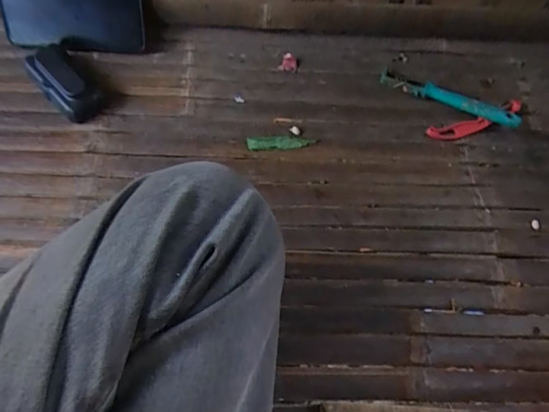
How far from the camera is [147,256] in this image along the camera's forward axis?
0.255 m

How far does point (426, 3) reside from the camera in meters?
0.540

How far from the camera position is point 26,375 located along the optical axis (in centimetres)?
23.7

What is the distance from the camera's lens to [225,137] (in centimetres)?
50.1

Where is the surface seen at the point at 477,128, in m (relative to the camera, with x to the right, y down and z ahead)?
(0.243, -0.093, 0.523)

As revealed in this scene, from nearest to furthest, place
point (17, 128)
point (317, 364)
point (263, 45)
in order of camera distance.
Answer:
point (317, 364) → point (17, 128) → point (263, 45)

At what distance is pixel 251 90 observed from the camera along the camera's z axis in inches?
20.91

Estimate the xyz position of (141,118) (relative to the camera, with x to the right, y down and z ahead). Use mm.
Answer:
(-157, -102, 512)

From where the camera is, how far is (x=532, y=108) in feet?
1.822

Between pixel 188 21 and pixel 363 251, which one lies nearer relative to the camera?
pixel 363 251

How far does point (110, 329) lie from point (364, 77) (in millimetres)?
439

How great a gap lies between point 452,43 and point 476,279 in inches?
13.20

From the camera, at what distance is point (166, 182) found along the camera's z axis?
29.0 cm

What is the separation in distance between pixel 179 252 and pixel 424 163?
1.132ft

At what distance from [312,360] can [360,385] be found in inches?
1.87

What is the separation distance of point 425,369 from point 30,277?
33.7 cm

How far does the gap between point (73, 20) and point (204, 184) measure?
15.46 inches

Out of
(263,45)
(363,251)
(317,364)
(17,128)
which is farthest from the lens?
(263,45)

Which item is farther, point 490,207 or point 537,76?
point 537,76

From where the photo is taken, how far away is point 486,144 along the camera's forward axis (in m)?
0.516

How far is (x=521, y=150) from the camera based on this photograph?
51.5 cm

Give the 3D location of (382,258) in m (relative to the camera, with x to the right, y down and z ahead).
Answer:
(0.112, 0.054, 0.452)

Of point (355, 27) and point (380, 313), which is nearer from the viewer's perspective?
point (380, 313)
